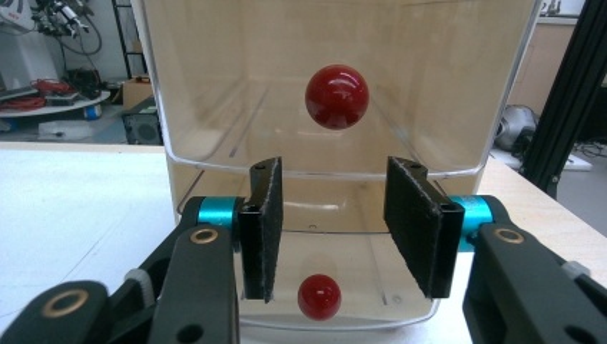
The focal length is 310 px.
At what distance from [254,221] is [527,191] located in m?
0.369

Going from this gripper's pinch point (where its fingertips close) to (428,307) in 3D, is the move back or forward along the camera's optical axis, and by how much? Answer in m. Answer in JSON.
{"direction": "forward", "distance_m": 0.045}

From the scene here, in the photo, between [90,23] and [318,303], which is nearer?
[318,303]

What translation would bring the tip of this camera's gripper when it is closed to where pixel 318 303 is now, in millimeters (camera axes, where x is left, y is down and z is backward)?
(3, 44, -8)

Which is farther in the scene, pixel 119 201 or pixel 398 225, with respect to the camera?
pixel 119 201

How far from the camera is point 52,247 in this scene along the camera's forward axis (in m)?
0.210

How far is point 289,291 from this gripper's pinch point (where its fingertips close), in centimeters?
7.7

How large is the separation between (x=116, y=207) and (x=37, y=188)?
0.086m

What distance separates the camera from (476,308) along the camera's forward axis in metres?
0.071

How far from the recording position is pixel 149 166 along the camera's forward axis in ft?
1.102

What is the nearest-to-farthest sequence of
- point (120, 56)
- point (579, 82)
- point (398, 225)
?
1. point (398, 225)
2. point (579, 82)
3. point (120, 56)

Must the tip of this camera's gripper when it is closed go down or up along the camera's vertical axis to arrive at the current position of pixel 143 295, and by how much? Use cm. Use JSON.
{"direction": "down", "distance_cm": 2.0}

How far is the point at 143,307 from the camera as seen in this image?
0.065 meters

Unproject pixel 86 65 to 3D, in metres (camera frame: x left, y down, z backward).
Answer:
(2.040, -1.002, -2.910)

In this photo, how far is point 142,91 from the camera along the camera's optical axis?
248.5 cm

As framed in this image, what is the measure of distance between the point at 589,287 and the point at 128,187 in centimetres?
31.9

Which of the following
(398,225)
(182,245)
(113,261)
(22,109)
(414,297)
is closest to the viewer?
(182,245)

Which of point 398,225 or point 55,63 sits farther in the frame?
point 55,63

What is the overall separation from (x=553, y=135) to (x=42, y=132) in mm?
3075

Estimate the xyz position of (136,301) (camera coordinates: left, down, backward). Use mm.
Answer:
(34, 27, -63)

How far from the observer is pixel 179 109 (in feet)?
0.384

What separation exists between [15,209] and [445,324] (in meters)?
0.322

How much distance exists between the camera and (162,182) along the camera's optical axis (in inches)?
12.04

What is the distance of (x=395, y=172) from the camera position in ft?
0.327

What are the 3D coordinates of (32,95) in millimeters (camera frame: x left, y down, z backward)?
(2246, -632, -2562)

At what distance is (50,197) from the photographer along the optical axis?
10.48 inches

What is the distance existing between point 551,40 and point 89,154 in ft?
8.705
